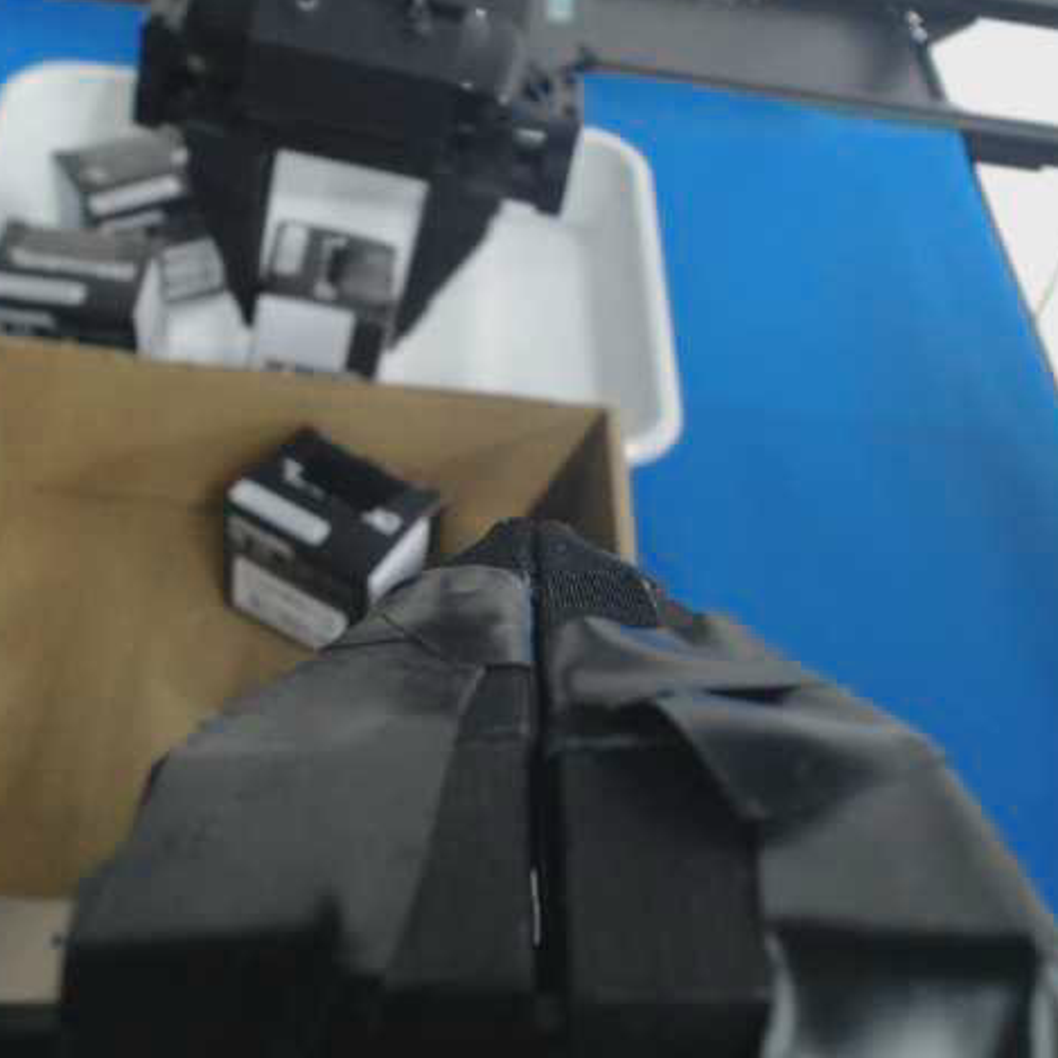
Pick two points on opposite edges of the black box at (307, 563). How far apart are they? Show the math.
True size: about 6.6 cm
Edge pixels: (275, 627), (361, 458)
Size in the image = sqrt((361 - 275)^2 + (627 - 458)^2) = 190 px
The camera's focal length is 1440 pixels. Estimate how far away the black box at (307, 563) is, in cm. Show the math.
Depth = focal length * true size / size in the image = 1440 * 6.6 / 190 = 50.0 cm
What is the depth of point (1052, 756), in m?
0.53
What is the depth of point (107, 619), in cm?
50.1
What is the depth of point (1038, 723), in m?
0.54
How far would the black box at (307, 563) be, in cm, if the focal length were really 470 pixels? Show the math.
Depth = focal length * true size / size in the image = 470 * 6.6 / 190 = 16.3 cm
